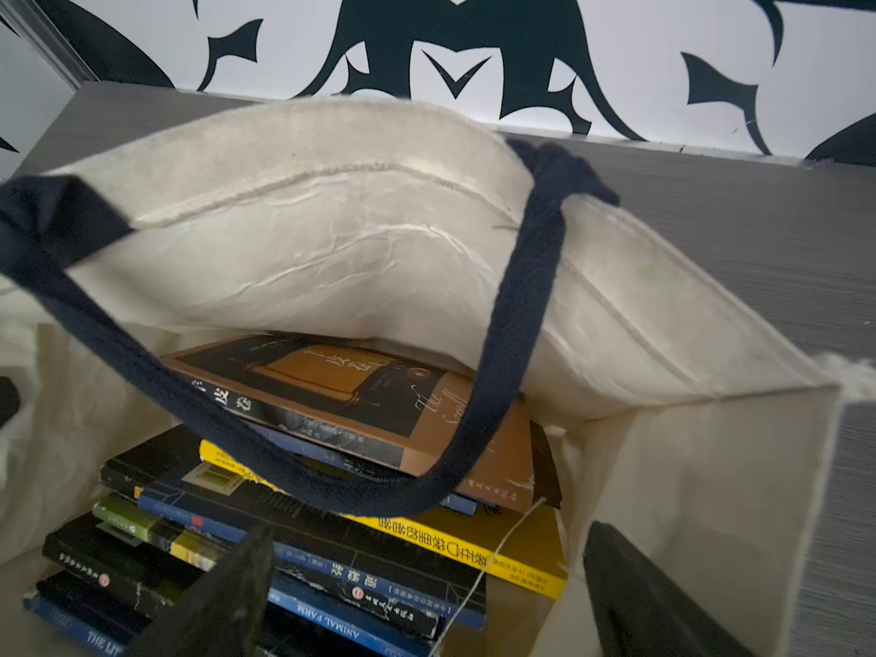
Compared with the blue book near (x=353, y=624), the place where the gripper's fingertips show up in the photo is higher.
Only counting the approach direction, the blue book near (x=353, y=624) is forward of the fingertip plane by 38 mm.
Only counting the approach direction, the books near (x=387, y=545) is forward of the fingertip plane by 64 mm.
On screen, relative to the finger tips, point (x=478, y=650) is lower.
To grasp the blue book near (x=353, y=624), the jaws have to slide left.
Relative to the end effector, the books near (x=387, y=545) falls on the left.
